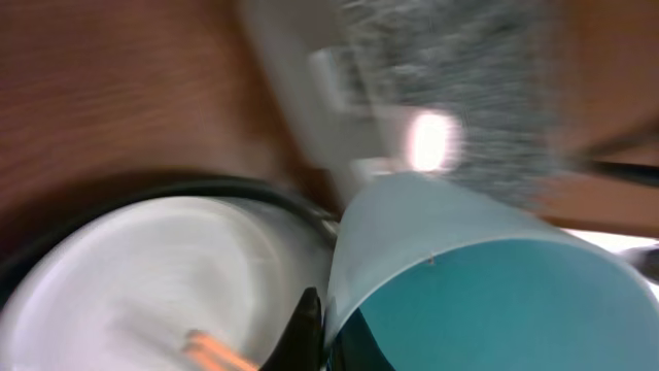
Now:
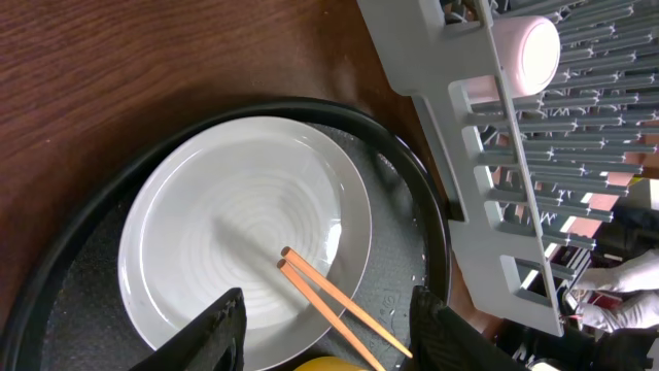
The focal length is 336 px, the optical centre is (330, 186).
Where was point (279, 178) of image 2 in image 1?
[189, 255]
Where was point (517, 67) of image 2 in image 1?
[411, 149]
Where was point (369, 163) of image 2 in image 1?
[285, 232]
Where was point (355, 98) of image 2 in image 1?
[271, 170]
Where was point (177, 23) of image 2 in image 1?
[81, 104]
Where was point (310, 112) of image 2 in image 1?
[222, 189]
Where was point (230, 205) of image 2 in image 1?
[132, 287]
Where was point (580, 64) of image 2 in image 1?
[474, 135]
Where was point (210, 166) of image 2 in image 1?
[110, 248]
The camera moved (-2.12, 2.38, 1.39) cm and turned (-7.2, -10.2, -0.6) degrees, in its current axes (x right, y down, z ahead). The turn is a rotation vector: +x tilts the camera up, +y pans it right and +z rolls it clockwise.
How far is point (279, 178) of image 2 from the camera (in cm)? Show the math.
Same point in image 1: (189, 255)
Lens distortion: small
Without the rotation = (189, 255) rotated by (7.2, 10.2, 0.6) degrees = (256, 208)
Parallax in y = 208 − 178 = 30 px
Pixels from centre = 208 − 186 = 22 px
Depth = (focal length × move down − pixels from centre × move ahead) ÷ parallax = (336 × 2.38 − 22 × 1.39) ÷ 30 = (799.68 − 30.58) ÷ 30 = 769.1 ÷ 30 = 25.6 cm
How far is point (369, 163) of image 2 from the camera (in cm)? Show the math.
Same point in image 1: (285, 232)
Lens distortion: small
Without the rotation = (285, 232) rotated by (7.2, 10.2, 0.6) degrees = (345, 189)
Parallax in y = 189 − 163 = 26 px
Pixels from centre = 189 − 186 = 3 px
Depth = (focal length × move down − pixels from centre × move ahead) ÷ parallax = (336 × 2.38 − 3 × 1.39) ÷ 26 = (799.68 − 4.17) ÷ 26 = 795.51 ÷ 26 = 30.6 cm
